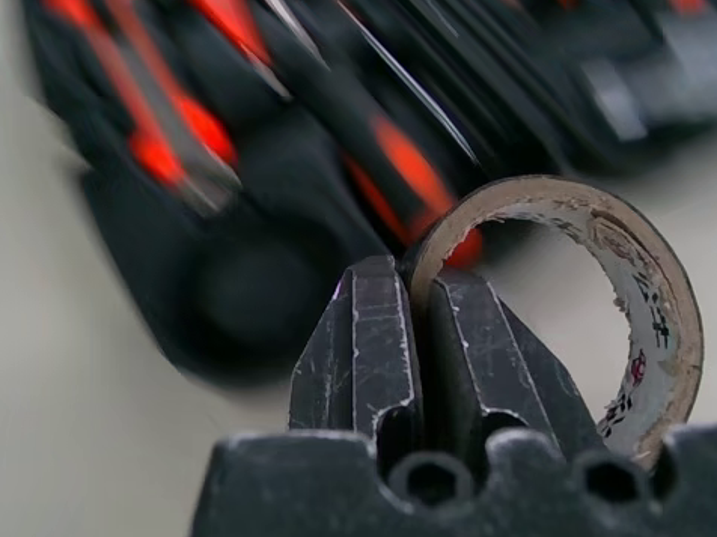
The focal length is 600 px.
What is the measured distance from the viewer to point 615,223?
109mm

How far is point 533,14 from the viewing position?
0.734ft

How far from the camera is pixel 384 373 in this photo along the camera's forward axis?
6.6cm

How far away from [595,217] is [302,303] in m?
0.10

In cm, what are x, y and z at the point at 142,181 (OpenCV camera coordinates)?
(-7.3, -3.0, 20.3)

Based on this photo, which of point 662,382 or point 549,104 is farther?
point 549,104

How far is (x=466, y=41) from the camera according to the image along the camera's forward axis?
0.21m

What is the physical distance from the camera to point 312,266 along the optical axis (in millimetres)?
190

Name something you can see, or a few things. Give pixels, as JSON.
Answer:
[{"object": "dark tape roll", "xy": [645, 297]}]

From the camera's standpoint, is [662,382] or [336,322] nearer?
[336,322]

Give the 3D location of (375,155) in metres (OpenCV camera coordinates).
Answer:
(0.006, -0.037, 0.197)

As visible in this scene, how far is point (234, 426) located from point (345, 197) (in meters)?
0.08

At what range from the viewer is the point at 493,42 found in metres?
0.21

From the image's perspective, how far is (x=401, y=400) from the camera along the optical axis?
0.207 ft

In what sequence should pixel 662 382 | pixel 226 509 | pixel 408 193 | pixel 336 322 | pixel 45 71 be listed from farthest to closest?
pixel 45 71 > pixel 408 193 > pixel 662 382 > pixel 336 322 > pixel 226 509

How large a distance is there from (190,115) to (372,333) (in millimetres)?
168

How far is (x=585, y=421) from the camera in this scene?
0.06m
